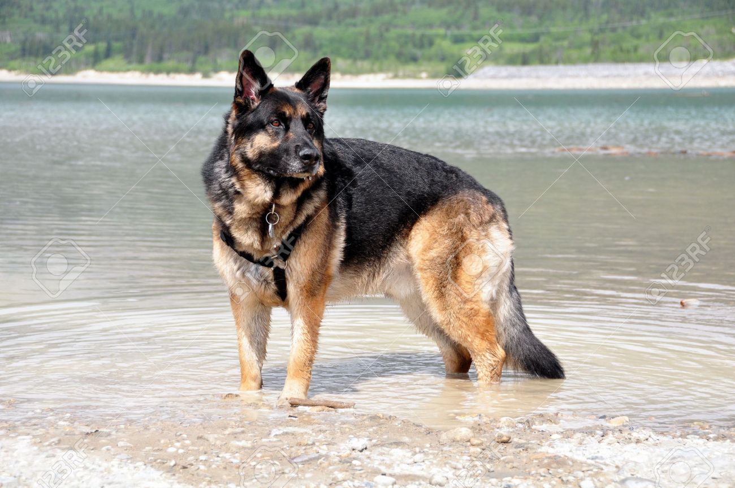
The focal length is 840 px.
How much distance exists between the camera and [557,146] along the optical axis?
106ft

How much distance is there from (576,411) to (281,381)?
2.35m

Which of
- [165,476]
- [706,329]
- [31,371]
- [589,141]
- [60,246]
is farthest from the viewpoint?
[589,141]

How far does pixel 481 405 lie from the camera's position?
6.29 metres

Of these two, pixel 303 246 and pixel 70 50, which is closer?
pixel 303 246

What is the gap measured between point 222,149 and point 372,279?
1.55 metres

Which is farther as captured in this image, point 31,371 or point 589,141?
point 589,141

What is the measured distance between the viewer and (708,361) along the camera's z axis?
737 centimetres

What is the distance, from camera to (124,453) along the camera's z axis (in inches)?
185

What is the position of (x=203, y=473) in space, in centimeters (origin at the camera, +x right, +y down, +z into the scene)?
(-88, 122, 445)

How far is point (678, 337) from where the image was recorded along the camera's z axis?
8.16 m

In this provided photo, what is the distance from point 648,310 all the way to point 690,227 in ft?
18.8

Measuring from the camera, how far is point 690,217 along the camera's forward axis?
15375 millimetres

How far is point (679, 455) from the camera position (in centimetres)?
486

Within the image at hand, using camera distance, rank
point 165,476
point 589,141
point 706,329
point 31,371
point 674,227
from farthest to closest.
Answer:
1. point 589,141
2. point 674,227
3. point 706,329
4. point 31,371
5. point 165,476

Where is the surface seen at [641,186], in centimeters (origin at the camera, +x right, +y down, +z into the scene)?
(660, -139, 2009)

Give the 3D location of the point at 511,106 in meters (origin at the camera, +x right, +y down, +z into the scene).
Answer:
(13.09, -12.50, 75.69)

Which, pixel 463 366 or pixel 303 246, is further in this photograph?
pixel 463 366

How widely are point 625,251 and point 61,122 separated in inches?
1471

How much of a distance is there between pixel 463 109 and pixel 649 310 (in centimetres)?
6134

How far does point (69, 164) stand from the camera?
76.6 feet

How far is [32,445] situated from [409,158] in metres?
3.48

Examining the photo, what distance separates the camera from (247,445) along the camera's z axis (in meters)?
4.89
